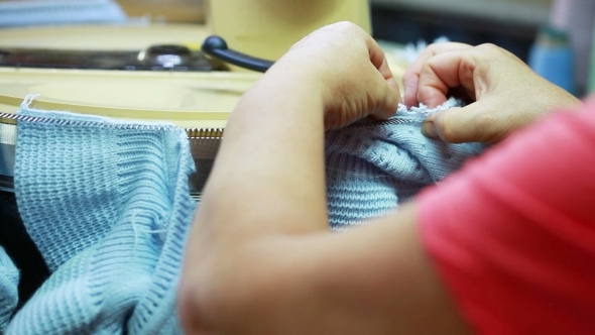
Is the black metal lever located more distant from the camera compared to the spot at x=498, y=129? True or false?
True.
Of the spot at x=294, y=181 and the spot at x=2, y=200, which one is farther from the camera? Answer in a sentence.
For the spot at x=2, y=200 versus the spot at x=294, y=181, the deeper object is the spot at x=2, y=200.
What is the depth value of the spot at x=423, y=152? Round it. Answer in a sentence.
The distance from the camera to the spot at x=423, y=152 is 75 cm.
